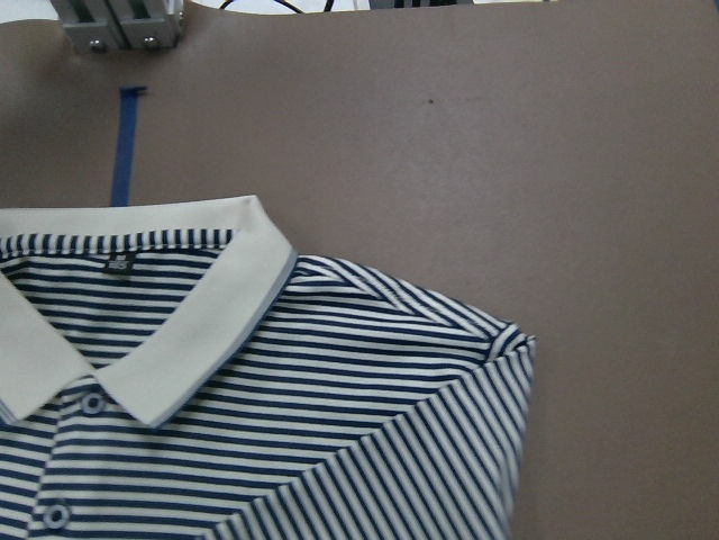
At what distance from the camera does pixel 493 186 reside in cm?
30.7

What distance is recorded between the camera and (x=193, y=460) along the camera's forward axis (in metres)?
0.248

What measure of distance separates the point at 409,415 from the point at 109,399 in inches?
5.80

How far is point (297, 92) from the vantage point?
0.327m

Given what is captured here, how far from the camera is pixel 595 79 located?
338 millimetres

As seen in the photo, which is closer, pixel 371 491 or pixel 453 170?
pixel 371 491

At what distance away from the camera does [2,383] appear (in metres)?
0.249

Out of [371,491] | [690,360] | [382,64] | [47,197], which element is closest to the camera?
[371,491]

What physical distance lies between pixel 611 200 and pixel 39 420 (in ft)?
1.079

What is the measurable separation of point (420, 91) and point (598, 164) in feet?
0.386

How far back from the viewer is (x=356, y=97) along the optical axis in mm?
327

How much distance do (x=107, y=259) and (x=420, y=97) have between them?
20.8cm

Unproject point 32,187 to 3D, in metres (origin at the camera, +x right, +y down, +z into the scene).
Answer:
(-0.190, -0.047, 0.300)

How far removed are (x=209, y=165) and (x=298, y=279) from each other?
3.68 inches

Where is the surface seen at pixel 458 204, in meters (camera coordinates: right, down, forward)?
(0.057, -0.037, 0.302)

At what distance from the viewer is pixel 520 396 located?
25.6 centimetres

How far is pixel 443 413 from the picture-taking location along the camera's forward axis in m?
0.256

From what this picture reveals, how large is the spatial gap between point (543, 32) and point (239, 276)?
26.1cm

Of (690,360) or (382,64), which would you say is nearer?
(690,360)

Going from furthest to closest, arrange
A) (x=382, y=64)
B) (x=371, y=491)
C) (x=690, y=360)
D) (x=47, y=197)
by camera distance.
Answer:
1. (x=382, y=64)
2. (x=47, y=197)
3. (x=690, y=360)
4. (x=371, y=491)

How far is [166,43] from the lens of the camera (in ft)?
1.075

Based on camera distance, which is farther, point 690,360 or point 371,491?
point 690,360

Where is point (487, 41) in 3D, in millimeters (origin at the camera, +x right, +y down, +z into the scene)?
(84, -151, 346)
